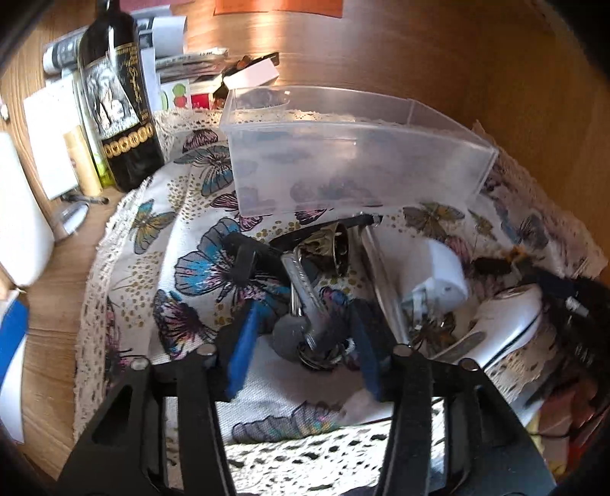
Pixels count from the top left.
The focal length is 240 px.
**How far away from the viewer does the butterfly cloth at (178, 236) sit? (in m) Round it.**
0.15 m

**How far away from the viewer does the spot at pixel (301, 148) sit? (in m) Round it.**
0.14 m

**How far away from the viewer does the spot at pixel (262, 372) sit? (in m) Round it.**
0.10 m

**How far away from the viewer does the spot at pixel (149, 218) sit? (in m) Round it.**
0.17 m

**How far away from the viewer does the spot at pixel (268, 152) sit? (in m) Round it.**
0.14 m

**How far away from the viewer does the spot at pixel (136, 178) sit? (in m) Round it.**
0.20 m

